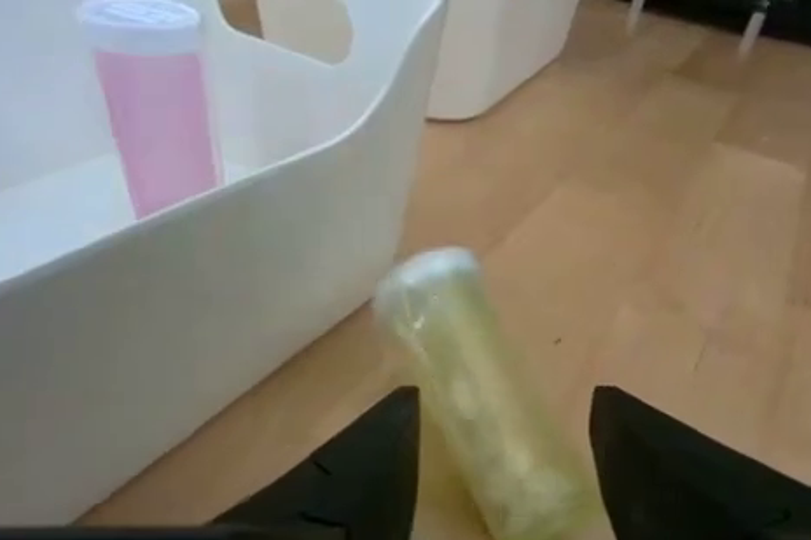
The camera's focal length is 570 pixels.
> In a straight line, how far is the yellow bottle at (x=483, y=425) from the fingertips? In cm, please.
0.7 centimetres
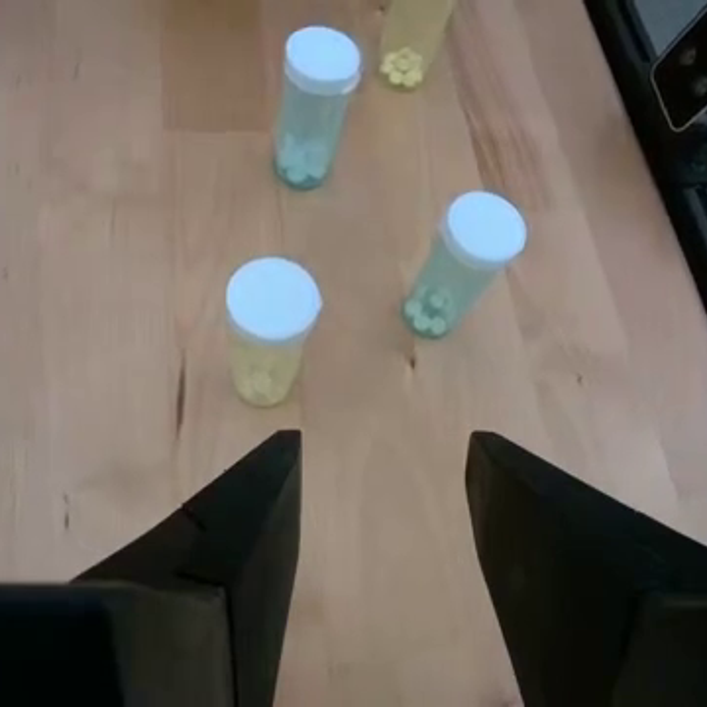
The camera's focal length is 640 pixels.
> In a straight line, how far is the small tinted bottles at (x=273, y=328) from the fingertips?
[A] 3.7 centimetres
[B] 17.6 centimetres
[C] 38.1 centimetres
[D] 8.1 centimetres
D
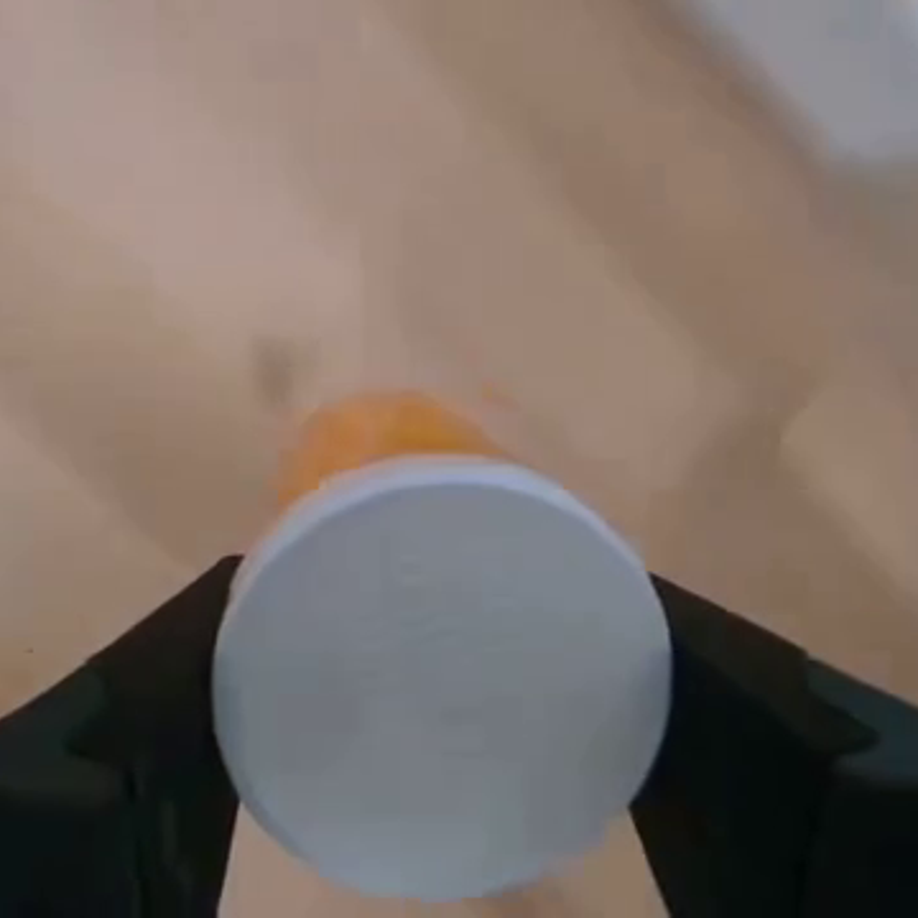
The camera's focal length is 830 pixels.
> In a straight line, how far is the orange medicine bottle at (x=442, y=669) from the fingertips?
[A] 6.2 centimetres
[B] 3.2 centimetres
B
